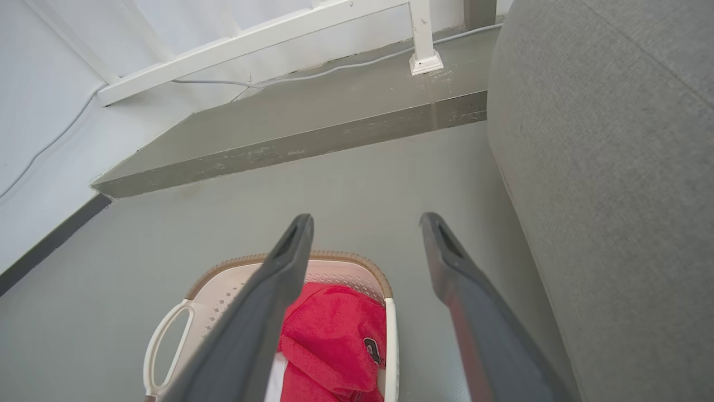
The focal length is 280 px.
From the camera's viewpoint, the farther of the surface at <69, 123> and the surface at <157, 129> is the surface at <157, 129>.
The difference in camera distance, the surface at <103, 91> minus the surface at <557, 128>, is four hundred eighty-five millimetres.
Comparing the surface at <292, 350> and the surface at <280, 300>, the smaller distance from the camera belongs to the surface at <280, 300>.
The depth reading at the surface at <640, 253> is one hundred forty-three millimetres.
